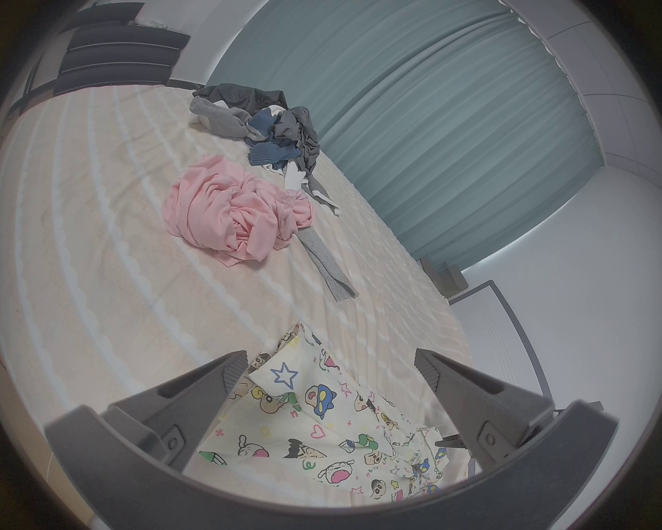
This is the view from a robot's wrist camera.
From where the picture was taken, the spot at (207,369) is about 2.4 inches away.
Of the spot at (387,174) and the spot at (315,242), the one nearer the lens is the spot at (315,242).
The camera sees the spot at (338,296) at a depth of 15.6 inches.
